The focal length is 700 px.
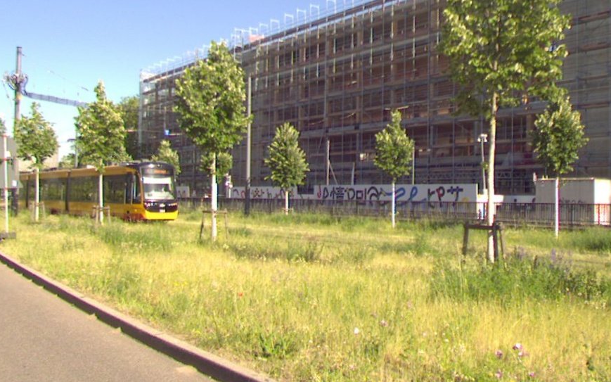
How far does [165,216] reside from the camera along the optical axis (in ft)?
128

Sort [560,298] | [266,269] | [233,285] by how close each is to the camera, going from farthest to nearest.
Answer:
[266,269] > [233,285] > [560,298]

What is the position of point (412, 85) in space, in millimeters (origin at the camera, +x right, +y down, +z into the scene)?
(9724, -9361, 63171)

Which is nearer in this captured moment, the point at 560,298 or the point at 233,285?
the point at 560,298

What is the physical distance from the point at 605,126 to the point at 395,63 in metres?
21.6

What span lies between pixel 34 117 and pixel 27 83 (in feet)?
17.0

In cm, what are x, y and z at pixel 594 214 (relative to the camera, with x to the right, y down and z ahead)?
(1775, 143, 4240)

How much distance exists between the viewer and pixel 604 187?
140 ft

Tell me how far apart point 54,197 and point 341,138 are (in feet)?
103

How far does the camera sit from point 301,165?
44309 mm

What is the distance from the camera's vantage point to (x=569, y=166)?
93.3ft

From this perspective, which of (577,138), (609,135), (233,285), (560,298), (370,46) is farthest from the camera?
(370,46)

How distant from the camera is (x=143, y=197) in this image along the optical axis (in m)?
39.3

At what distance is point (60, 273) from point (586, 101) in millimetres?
45298

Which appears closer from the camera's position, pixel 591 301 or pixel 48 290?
pixel 591 301

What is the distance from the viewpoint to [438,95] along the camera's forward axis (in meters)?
61.1

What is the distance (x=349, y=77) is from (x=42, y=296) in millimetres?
62460

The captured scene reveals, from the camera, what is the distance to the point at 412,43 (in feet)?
213

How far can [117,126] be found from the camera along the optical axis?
2746 centimetres

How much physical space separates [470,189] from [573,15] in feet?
127

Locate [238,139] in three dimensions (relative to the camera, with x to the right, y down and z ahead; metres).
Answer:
(-1.86, -1.41, 19.89)

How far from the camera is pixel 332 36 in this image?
76568 millimetres

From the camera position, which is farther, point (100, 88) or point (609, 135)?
point (609, 135)
